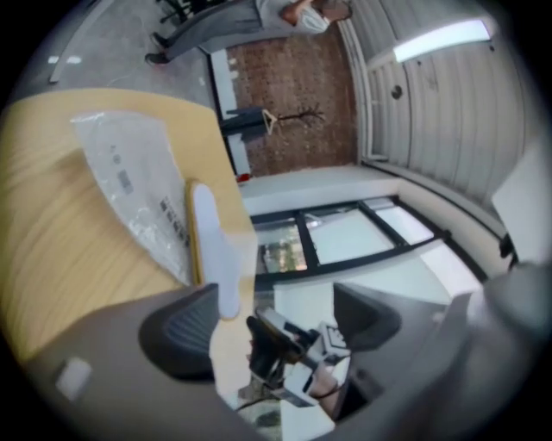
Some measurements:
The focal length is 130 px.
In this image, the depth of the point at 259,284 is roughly 88.3 cm.
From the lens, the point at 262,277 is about 88.9 cm away.
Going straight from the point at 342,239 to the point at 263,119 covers 210.0 cm.
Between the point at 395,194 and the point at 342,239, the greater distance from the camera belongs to the point at 395,194.
